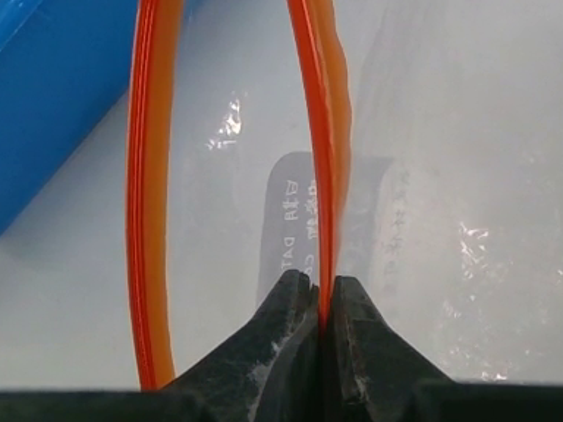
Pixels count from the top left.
is the spot at (216, 309) more distant from the lens than the spot at (25, 270)
Write 1 for yes and 0 for no.
0
The spot at (518, 268) — depth?
309 millimeters
How far is the spot at (393, 148) from where the picture was taken?
349 millimeters
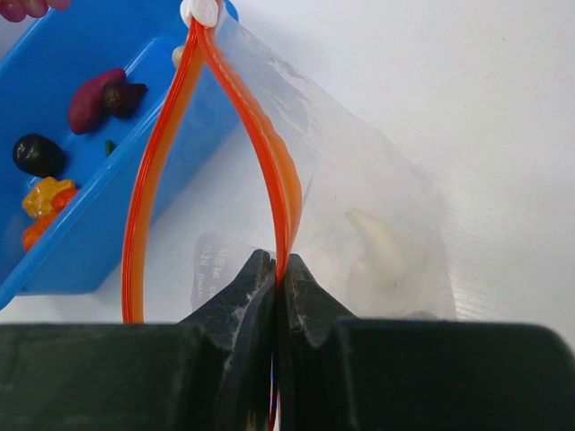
is the spot at (400, 28) more distant from the lens than the spot at (517, 140)
Write 1 for yes and 0 for no.
1
The spot at (418, 238) — depth?
358 millimeters
How far is the spot at (552, 215) from where the picture was taken?
325 millimeters
